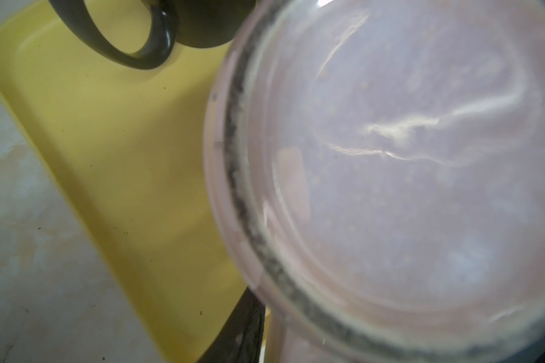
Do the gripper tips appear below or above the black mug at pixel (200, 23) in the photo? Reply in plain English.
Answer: In the photo, the gripper tips are below the black mug at pixel (200, 23).
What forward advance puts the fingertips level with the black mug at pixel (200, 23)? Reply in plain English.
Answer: Estimated 10.4 cm.
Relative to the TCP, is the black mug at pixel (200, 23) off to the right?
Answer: no
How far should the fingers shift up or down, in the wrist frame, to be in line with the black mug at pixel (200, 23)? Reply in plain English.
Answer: I'd say 11.1 cm up.
